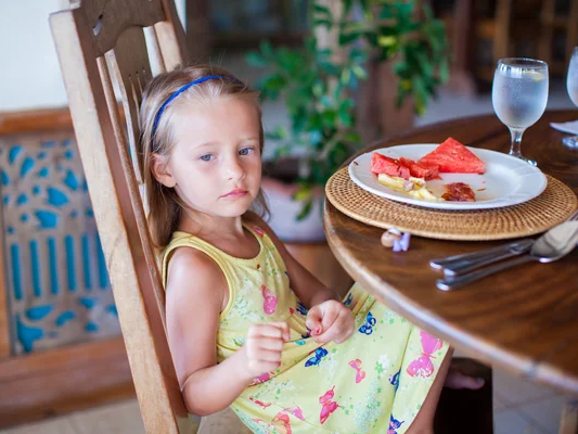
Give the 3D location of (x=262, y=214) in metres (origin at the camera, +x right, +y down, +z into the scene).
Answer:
(-0.05, -0.01, 1.42)

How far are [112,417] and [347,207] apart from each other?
139 centimetres

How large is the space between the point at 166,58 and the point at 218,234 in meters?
0.38

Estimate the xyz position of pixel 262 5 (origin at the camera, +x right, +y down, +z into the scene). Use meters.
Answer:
(-0.26, -2.11, 7.05)

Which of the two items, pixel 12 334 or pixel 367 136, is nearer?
pixel 12 334

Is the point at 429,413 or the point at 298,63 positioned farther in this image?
the point at 298,63

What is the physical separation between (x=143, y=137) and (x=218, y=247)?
0.74 ft

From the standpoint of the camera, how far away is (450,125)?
1.51m

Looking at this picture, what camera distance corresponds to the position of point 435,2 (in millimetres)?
6171

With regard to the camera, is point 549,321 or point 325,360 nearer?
point 549,321

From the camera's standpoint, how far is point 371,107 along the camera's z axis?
3.19 meters

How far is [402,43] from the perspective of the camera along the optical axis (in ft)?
7.82

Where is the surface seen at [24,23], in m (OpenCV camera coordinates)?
(-0.70, -0.51, 1.85)

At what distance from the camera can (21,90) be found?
6.21 ft

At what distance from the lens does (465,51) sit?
579 cm

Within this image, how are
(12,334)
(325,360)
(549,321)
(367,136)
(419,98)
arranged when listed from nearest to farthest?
(549,321)
(325,360)
(12,334)
(419,98)
(367,136)

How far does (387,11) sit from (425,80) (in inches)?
10.9

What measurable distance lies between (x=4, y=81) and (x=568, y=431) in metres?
1.59

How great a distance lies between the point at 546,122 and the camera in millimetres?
1556

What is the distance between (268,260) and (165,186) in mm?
225

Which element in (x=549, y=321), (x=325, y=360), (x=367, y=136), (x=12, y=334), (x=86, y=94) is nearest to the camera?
(x=549, y=321)

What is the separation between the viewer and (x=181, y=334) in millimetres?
1060

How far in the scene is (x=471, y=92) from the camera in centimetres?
569
